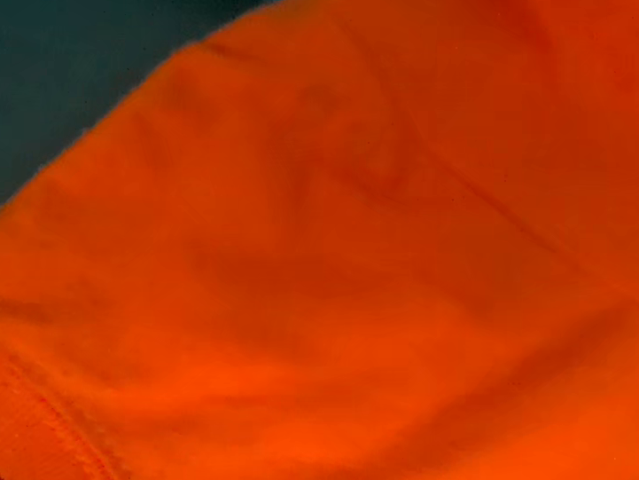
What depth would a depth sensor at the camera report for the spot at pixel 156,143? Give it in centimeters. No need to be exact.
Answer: 15 cm.
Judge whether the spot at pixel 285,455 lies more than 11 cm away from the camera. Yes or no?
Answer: Yes.
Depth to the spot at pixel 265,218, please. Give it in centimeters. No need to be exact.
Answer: 14 cm.
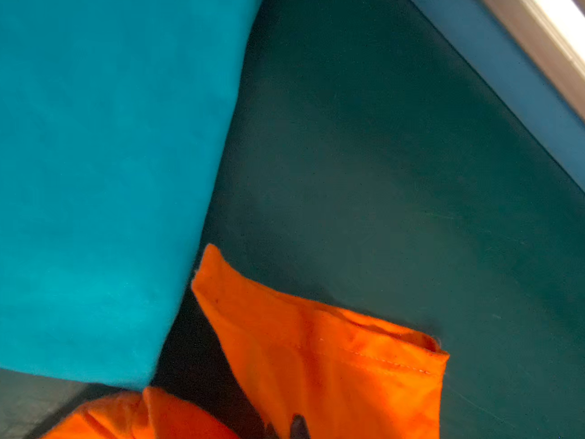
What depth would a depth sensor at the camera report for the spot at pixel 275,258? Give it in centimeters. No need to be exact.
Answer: 16 cm.
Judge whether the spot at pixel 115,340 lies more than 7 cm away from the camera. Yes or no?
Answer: Yes.
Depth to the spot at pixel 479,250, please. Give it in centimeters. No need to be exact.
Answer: 18 cm.
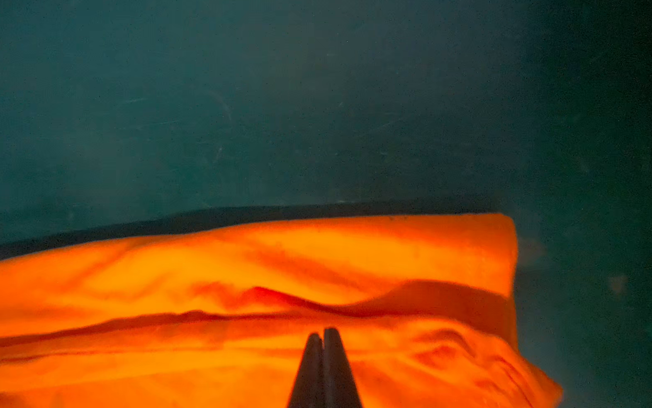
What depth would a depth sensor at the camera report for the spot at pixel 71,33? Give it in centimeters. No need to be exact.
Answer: 17 cm.
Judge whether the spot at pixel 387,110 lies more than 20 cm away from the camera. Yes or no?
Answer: No.
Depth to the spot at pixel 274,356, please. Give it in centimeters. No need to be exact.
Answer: 15 cm.
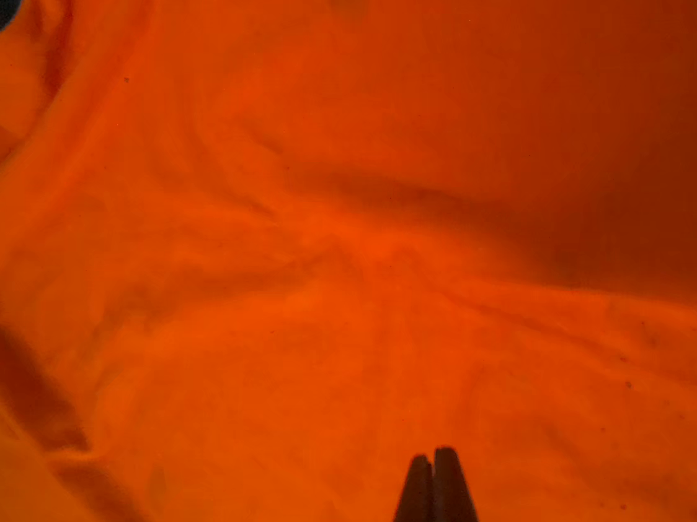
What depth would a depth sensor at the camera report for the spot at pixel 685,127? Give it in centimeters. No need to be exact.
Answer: 9 cm.
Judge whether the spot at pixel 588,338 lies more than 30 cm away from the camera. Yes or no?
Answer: No.
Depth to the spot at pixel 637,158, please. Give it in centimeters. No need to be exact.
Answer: 10 cm.
